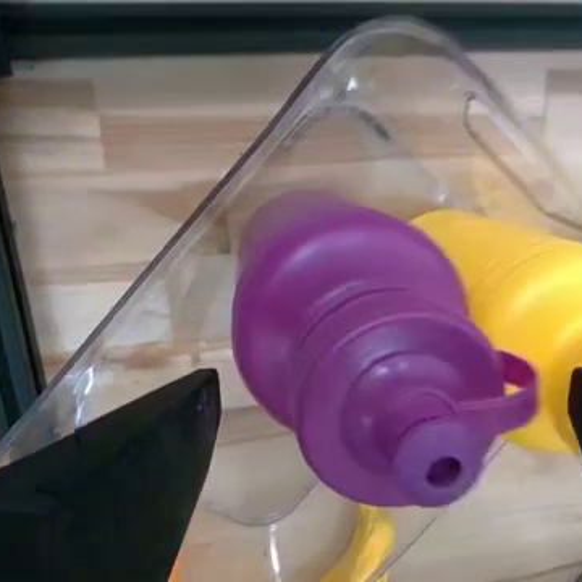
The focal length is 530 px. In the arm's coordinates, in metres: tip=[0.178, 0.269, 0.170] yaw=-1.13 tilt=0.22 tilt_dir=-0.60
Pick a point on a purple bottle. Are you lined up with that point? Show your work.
Purple bottle: at (354, 372)
Going straight down, the gripper lands at: (398, 386)
Offset right in the image: about -0.009 m
Offset up in the image: about 0.004 m
Image right, in the arm's axes = (cos(yaw), sin(yaw)) = (cos(-1.13), sin(-1.13)) = (0.427, -0.904)
Image up, in the arm's axes = (-sin(yaw), cos(yaw)) = (0.904, 0.427)
Move = offset right * image right + offset up * image up = -0.009 * (0.427, -0.904) + 0.004 * (0.904, 0.427) = (0.000, 0.010) m
New position = tip + move = (0.178, 0.269) + (0.000, 0.010) = (0.178, 0.279) m
Distance to move = sqrt(0.000^2 + 0.010^2) = 0.010 m
Lined up (within 0.02 m)? 0.010 < 0.02, so yes
